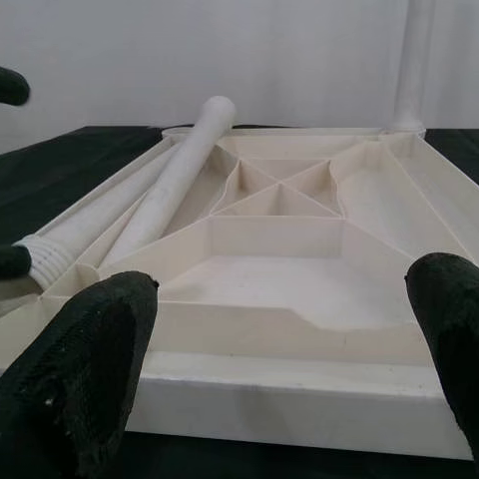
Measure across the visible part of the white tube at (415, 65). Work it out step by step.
True size ≈ 3.3 cm
Edge pixels: (400, 64), (427, 66)
Size in pixels = √((427 - 400)² + (66 - 64)²) = 27 px
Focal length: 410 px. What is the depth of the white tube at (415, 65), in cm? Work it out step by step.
Distance = focal length × true size / size in pixels = 410 × 3.3 / 27 = 50.1 cm
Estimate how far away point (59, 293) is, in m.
0.205
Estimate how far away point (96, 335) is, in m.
0.071
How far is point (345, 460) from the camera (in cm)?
15.8
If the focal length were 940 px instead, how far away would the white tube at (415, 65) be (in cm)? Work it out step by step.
Distance = focal length × true size / size in pixels = 940 × 3.3 / 27 = 114.9 cm
